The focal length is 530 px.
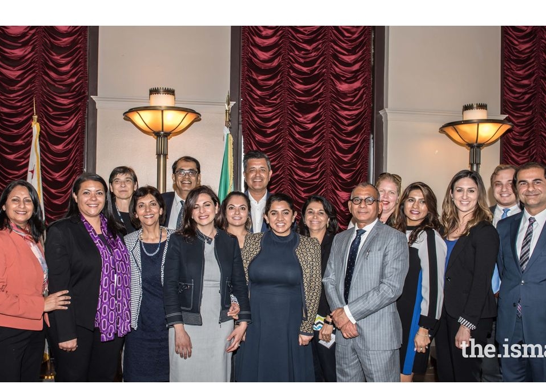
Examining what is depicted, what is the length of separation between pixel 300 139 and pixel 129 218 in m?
2.99

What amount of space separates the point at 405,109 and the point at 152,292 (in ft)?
13.9

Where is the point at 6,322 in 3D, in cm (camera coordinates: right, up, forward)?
(-128, -62, 243)

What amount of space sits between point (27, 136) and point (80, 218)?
328 cm

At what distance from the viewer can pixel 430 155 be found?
6.22 meters

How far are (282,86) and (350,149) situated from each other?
1063 millimetres

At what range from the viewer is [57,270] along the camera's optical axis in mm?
2587

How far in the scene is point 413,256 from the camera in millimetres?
3088

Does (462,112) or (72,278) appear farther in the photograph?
(462,112)

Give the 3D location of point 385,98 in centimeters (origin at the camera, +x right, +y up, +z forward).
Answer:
(129, 108, 618)

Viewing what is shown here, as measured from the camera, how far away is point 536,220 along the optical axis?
299 centimetres

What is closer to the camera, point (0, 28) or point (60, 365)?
point (60, 365)

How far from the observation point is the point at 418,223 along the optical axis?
3.29 meters

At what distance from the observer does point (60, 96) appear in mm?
5627

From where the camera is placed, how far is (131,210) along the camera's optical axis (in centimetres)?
301

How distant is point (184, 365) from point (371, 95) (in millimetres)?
4370

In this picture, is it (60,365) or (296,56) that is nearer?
(60,365)

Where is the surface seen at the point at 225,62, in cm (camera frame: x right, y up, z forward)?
(-54, 147, 600)

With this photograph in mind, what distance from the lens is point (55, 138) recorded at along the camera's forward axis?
220 inches

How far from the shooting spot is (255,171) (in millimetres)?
3826

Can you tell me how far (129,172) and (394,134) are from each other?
11.8 feet
